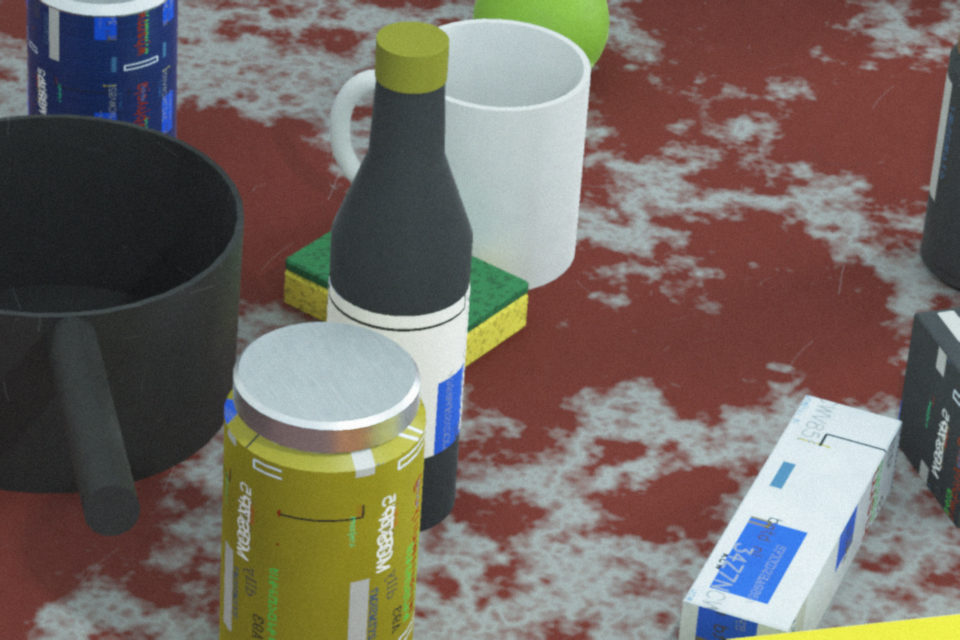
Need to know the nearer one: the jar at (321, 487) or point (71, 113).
The jar at (321, 487)
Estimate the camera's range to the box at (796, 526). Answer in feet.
~4.9 ft
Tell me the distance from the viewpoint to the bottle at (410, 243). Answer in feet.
~4.8 ft
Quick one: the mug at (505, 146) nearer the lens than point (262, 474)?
Nope
